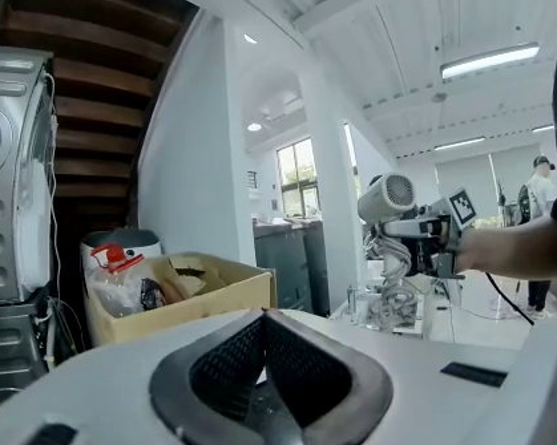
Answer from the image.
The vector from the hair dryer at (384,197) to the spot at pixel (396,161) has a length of 20 ft.
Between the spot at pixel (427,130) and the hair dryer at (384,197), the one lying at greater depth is the spot at pixel (427,130).
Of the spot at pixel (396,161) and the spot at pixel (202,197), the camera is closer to the spot at pixel (202,197).
